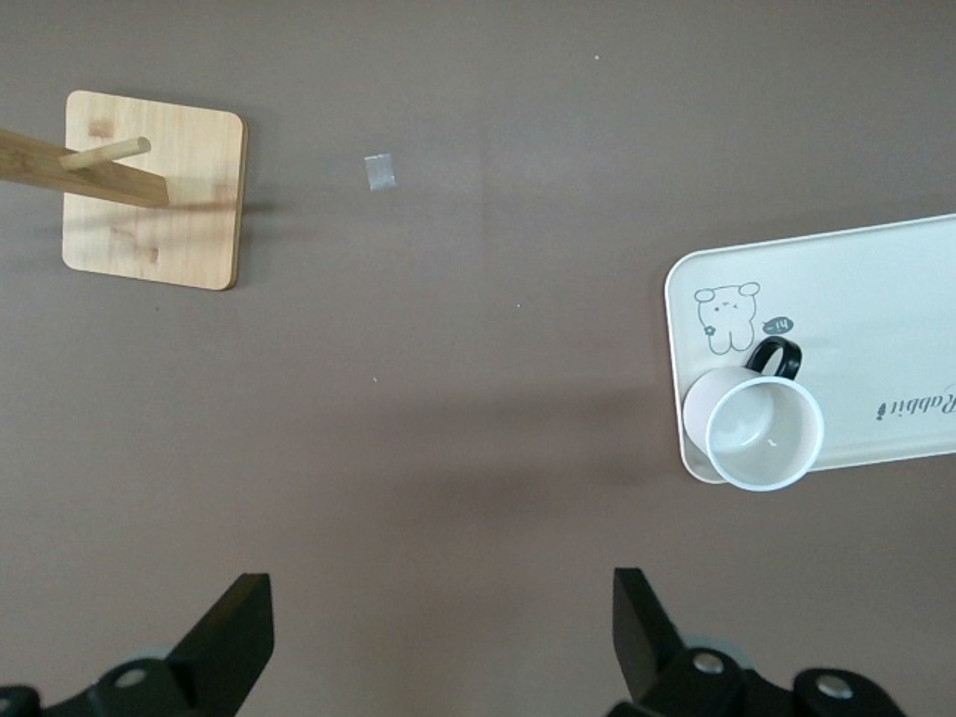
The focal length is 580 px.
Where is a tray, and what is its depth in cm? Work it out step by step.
Pixel: (864, 298)
Endpoints: (806, 237), (834, 468)
Span in the image = √((834 - 806)² + (468 - 237)²) = 233 px
Actual span ≈ 22.1 cm
Depth = focal length × actual span / span in the image = 580 × 22.1 / 233 = 55.0 cm
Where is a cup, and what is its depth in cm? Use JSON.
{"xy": [755, 421], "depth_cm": 54.6}
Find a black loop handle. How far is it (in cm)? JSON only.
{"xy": [771, 344], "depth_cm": 50.8}
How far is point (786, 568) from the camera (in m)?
0.567
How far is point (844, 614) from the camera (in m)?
0.572
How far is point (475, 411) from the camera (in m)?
0.554
